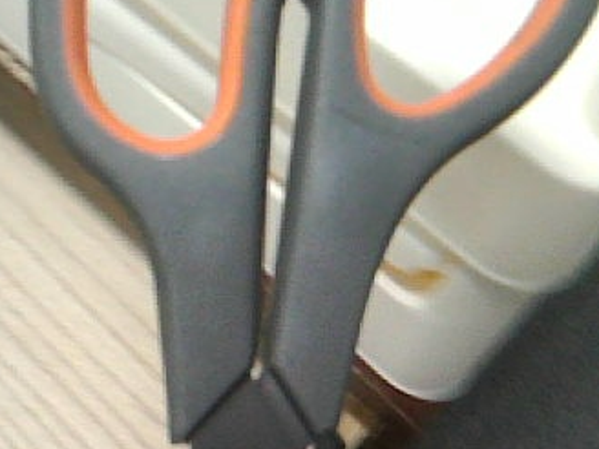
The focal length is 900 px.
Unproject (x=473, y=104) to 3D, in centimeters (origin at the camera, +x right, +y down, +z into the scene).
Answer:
(2.2, -1.5, 11.9)

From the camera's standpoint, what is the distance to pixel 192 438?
0.111 metres

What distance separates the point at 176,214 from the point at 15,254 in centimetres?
26.2

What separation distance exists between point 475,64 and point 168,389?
125 mm

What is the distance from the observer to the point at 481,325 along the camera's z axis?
0.788ft

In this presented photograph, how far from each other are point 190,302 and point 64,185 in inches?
10.99

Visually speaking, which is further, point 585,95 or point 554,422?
point 554,422

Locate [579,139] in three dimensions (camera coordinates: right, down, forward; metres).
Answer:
(0.059, -0.018, 0.196)

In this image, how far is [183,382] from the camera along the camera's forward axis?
0.111 metres

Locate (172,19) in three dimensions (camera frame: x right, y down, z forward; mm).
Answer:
(-34, -54, 240)

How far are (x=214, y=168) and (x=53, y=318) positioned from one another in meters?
0.250

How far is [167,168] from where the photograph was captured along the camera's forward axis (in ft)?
0.370

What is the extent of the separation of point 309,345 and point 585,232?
112 millimetres

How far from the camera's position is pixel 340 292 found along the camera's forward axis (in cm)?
11.4

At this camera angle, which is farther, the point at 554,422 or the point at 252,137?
the point at 554,422

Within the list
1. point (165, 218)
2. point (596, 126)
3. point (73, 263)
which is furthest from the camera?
point (73, 263)

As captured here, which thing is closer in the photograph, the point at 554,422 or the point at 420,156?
the point at 420,156

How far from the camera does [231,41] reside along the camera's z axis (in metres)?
0.116

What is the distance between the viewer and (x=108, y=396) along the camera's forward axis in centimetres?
33.4

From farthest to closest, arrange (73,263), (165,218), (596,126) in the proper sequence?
(73,263)
(596,126)
(165,218)

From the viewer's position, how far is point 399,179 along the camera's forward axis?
0.383 ft

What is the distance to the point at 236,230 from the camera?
11.3 cm
